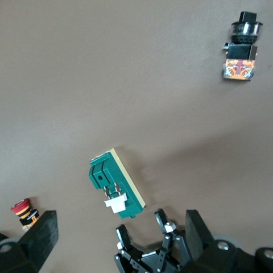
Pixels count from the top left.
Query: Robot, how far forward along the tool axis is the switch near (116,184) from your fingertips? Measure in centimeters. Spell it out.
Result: Twenty centimetres
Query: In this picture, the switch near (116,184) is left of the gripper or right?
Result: Left
